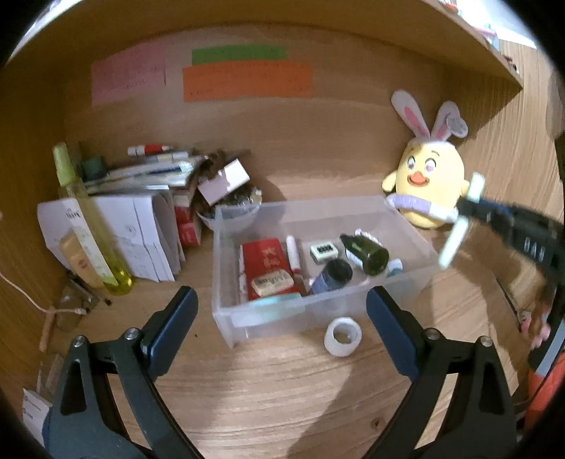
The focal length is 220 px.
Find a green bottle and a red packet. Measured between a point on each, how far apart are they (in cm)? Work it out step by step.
Green bottle: pixel (369, 255), depth ~ 24.8 cm
Red packet: pixel (263, 257), depth ~ 28.3 cm
Difference in the image plane ~ 13.1 cm
Depth difference = 28.3 - 24.8 = 3.5 cm
Distance = sqrt(difference in the image plane**2 + depth difference**2) = sqrt(13.1**2 + 3.5**2) = 13.6 cm
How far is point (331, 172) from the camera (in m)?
0.41
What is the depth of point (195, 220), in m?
0.30
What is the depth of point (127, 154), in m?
0.29
